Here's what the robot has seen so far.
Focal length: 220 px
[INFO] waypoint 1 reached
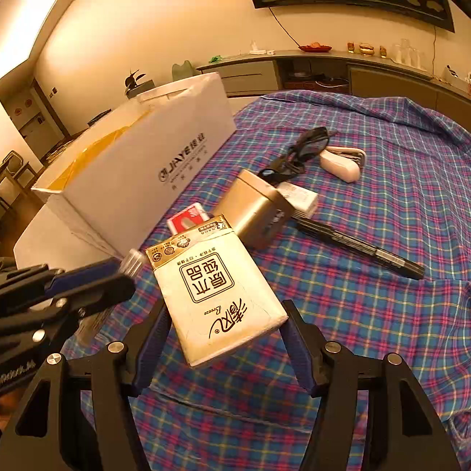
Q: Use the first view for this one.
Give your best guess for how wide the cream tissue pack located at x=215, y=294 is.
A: 49 millimeters, roughly.
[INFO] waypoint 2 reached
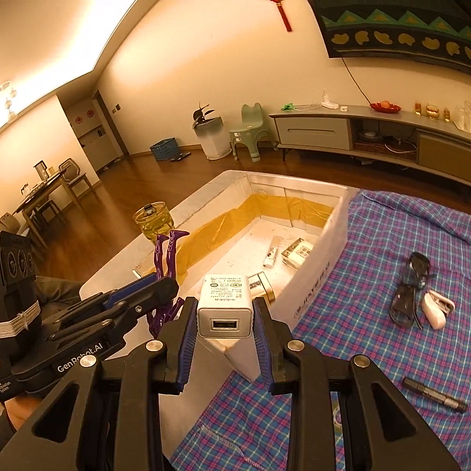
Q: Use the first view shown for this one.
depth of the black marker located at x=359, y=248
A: It's roughly 166 millimeters from the lens.
